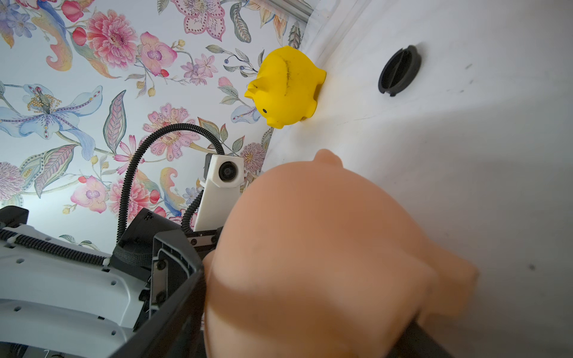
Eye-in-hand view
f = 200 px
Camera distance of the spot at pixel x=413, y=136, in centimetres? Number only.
13.1
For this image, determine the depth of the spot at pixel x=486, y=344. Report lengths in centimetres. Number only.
7.5
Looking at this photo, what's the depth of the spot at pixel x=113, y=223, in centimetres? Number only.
56.3
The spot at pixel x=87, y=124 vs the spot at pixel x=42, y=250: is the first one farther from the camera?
yes
